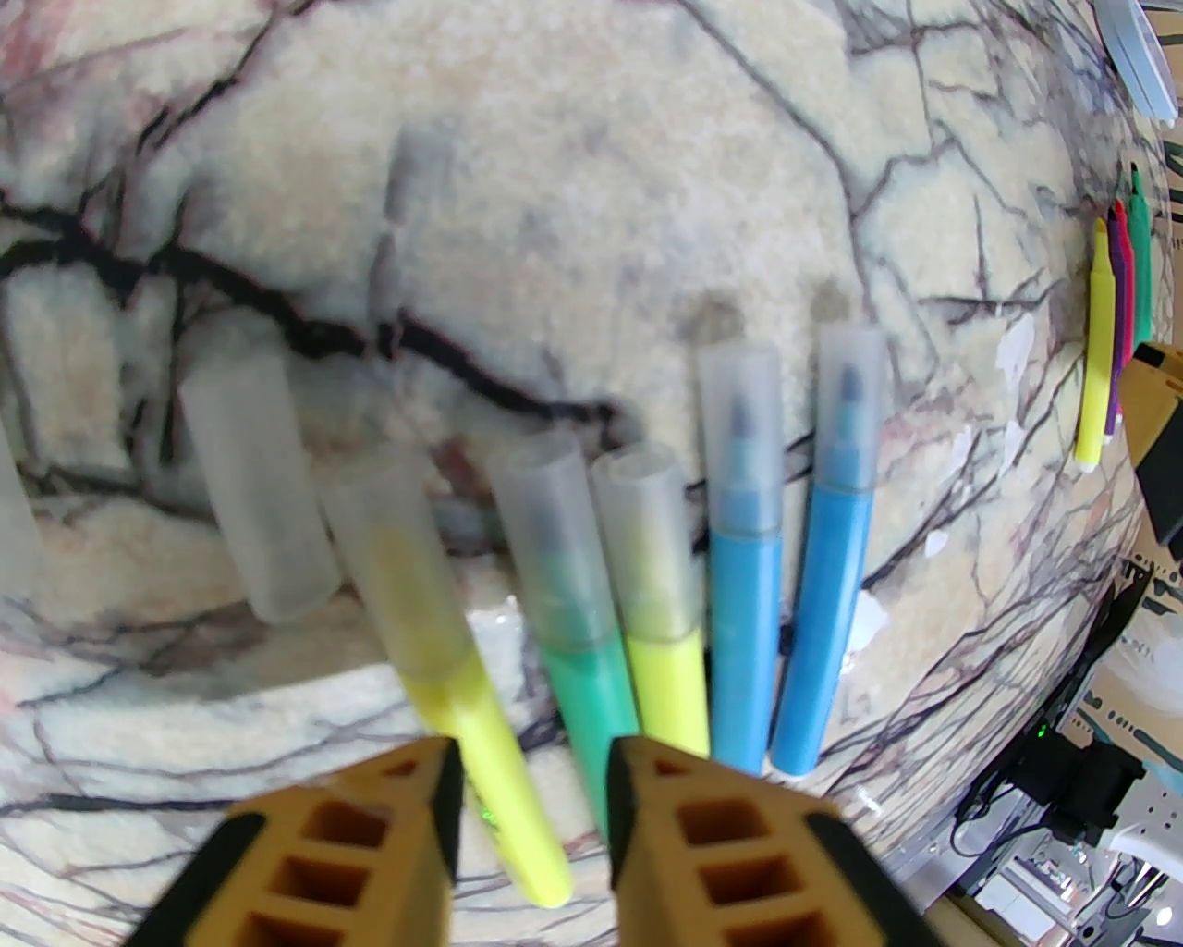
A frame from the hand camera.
To place the pen caps @ (739, 436) at the yellow marker @ (481, 731), the robot would have to move it horizontally to the left in the image.
Toward the pen caps @ (739, 436), the yellow marker @ (481, 731) must move in the image in this vertical direction: up.
